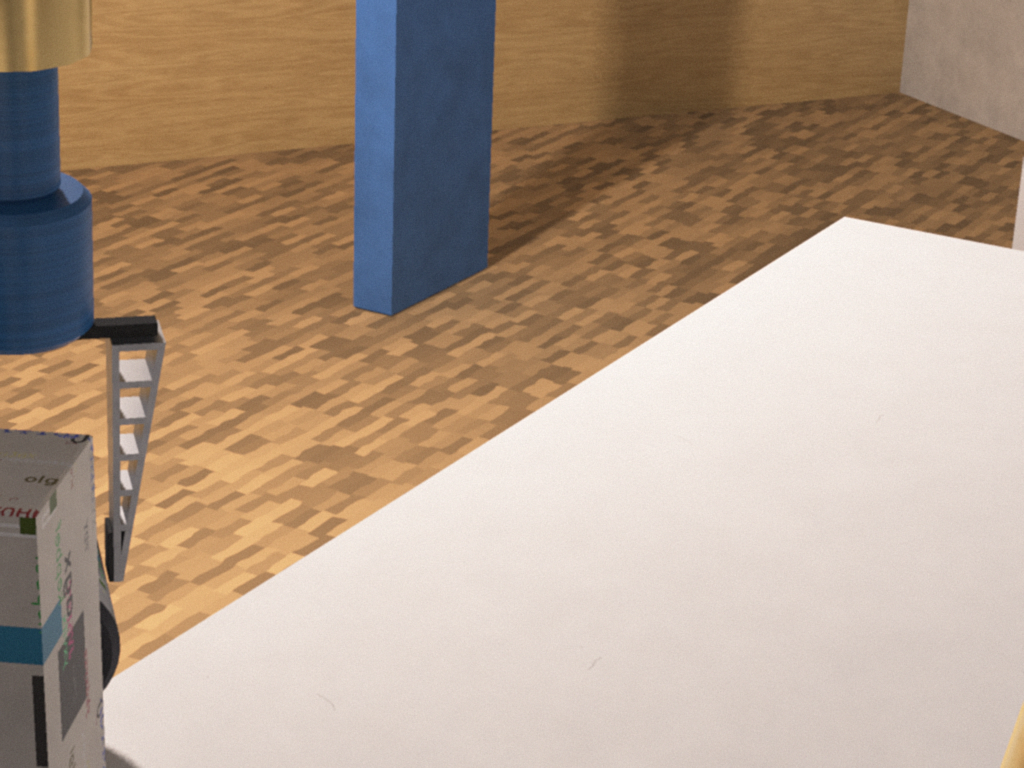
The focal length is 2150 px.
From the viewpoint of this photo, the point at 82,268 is 89.9 cm away.
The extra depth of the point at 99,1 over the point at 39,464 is 343.0 cm.
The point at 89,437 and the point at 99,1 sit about 354.7 cm from each other.
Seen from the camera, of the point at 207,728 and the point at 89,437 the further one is the point at 207,728.
